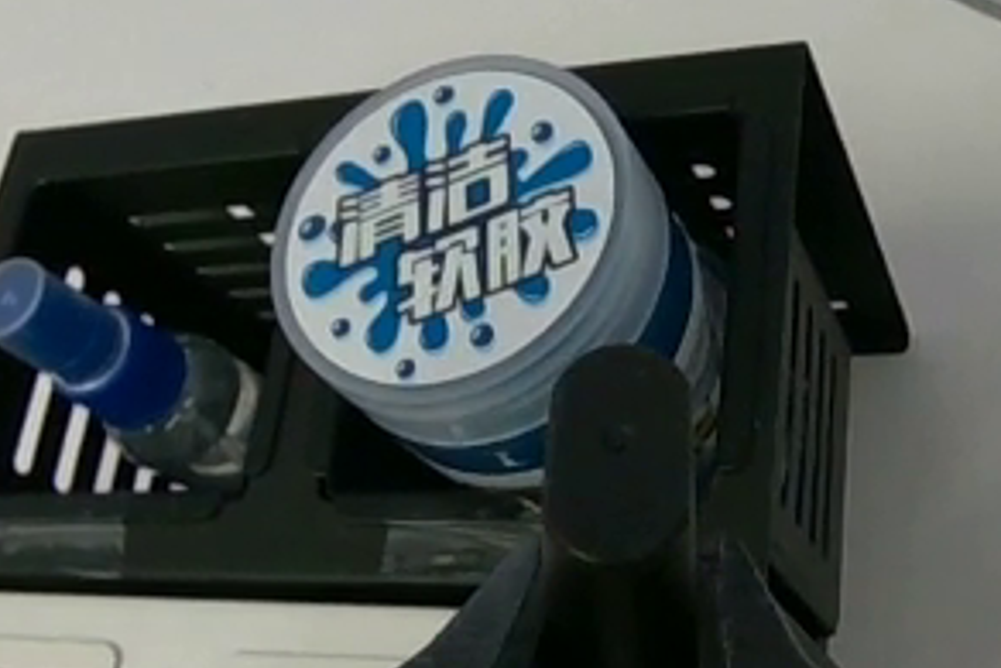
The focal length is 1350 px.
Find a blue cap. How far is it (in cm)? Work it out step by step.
Location: (111, 361)
Opposite edges: (55, 376), (104, 305)
Span in pixels = √((104 − 55)² + (376 − 305)²) = 86 px
True span ≈ 1.7 cm
Depth = focal length × true span / span in pixels = 1350 × 1.7 / 86 = 26.7 cm
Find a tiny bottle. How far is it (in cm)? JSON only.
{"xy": [169, 395], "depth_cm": 28.2}
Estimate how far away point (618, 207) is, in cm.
20.7
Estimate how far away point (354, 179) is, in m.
0.225
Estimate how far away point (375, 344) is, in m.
0.210
